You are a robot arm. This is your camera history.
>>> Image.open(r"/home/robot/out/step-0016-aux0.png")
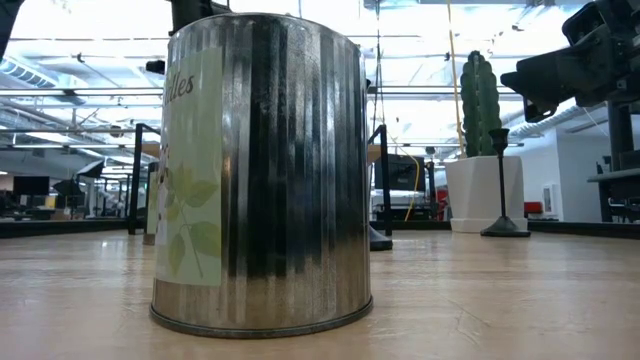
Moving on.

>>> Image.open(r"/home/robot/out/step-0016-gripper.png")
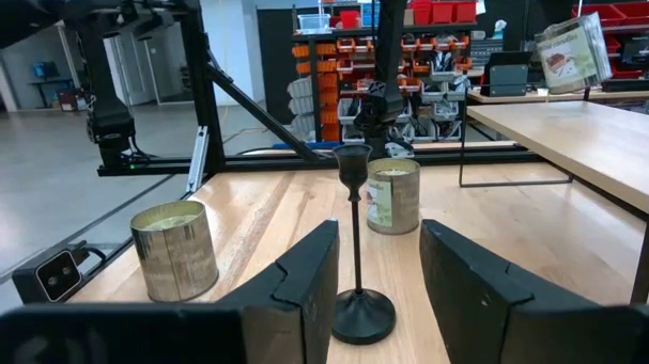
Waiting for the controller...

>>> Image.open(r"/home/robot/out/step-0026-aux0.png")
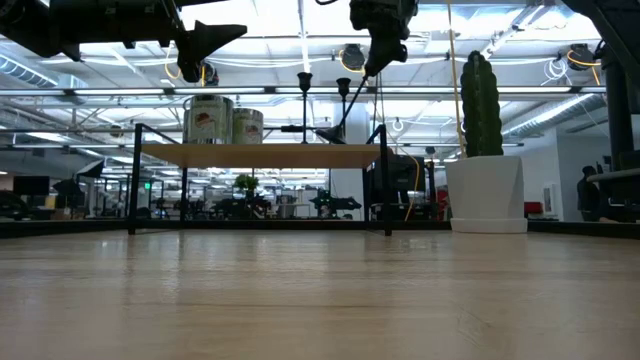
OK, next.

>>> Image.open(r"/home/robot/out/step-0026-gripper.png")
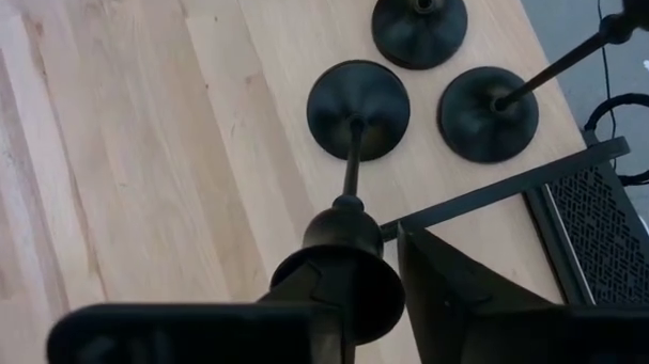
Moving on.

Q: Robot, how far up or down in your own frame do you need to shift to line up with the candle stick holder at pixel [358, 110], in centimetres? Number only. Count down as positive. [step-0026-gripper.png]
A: -1.6
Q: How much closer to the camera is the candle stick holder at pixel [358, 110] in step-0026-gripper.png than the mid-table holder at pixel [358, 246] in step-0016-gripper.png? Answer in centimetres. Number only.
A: 8.0
